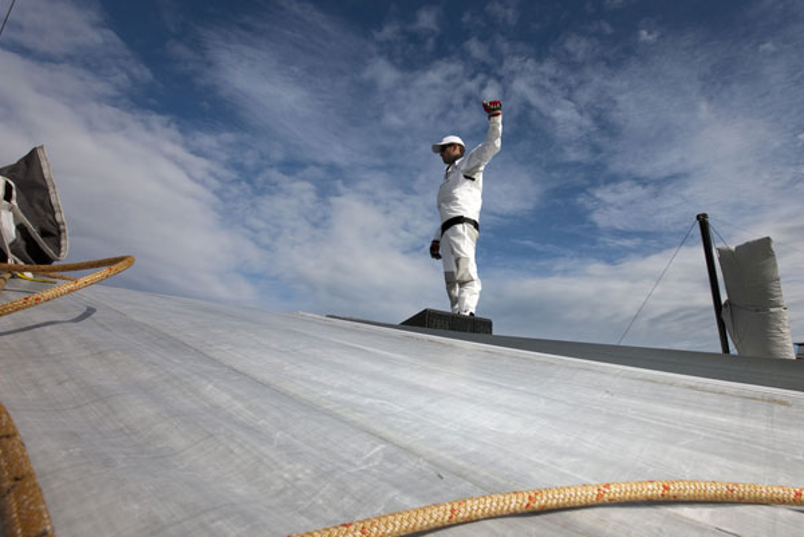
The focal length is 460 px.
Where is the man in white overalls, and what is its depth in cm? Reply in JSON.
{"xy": [462, 210], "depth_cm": 430.2}
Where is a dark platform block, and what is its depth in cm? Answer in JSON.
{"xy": [449, 322], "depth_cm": 393.1}
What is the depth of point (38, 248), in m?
2.246
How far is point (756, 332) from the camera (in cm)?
606.1
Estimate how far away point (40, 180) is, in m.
2.286
